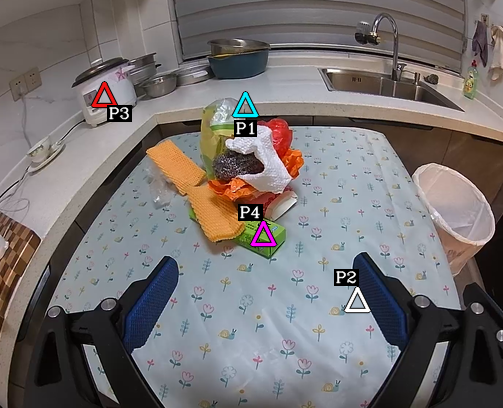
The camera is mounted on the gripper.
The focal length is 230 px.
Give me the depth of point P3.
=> 0.612 meters
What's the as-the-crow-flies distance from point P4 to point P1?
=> 0.428 meters
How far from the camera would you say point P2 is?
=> 0.243 meters
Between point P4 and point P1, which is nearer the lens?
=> point P4
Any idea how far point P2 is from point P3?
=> 0.917 meters
